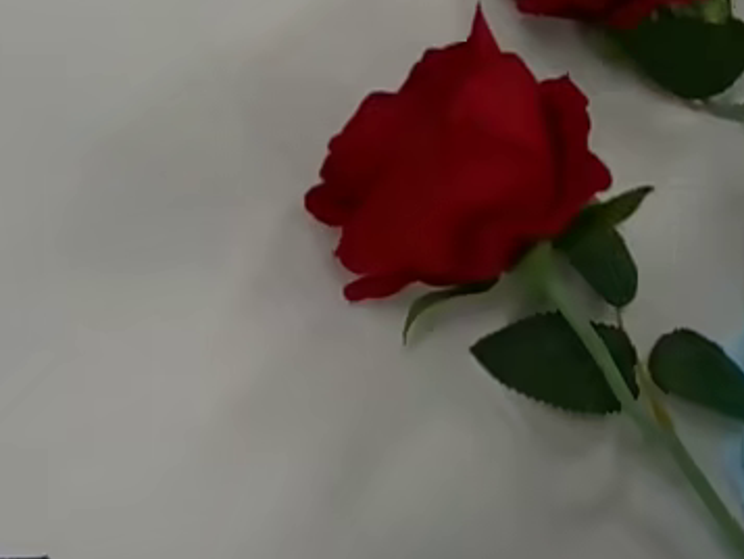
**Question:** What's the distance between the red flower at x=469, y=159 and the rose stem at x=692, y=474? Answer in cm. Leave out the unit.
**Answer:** 14.8

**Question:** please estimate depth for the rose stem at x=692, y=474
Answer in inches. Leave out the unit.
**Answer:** 10.8

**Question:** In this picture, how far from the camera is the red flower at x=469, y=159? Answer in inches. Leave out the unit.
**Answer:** 8.1

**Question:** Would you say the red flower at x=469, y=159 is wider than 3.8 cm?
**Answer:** yes

